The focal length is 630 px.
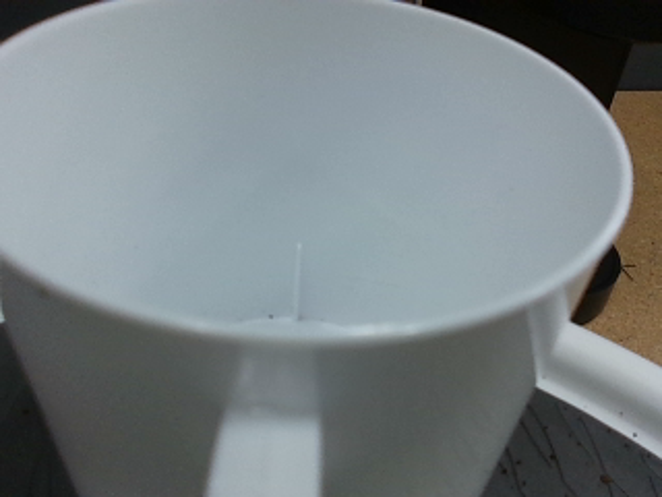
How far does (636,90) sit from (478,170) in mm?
841

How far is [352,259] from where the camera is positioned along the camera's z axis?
0.128 m

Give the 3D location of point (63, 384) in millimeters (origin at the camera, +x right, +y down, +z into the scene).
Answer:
(-26, 13, 60)

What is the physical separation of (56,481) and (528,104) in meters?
0.110

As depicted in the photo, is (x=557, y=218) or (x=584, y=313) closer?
(x=557, y=218)

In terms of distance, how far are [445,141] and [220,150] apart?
0.039m

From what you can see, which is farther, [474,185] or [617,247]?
[617,247]

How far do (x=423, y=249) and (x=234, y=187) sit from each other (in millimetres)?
37

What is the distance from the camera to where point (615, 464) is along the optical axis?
5.40 inches

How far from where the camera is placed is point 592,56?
0.423 m

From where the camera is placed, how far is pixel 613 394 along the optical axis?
14.4 centimetres

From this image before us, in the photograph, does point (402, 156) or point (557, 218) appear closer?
point (557, 218)

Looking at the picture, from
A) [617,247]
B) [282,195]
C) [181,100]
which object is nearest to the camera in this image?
[181,100]

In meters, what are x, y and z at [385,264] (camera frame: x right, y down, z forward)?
(0.009, 0.003, 0.125)

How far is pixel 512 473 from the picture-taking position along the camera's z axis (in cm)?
13.4

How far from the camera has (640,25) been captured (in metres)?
0.316

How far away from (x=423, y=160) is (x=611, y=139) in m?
0.039

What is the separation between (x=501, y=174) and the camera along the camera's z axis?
0.316ft

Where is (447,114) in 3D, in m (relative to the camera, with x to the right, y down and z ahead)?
(0.017, -0.021, 0.101)

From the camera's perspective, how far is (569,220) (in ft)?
0.263

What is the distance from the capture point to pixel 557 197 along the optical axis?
0.084 meters

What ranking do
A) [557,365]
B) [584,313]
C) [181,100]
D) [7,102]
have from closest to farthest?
[7,102]
[181,100]
[557,365]
[584,313]

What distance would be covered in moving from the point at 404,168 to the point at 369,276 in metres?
0.026
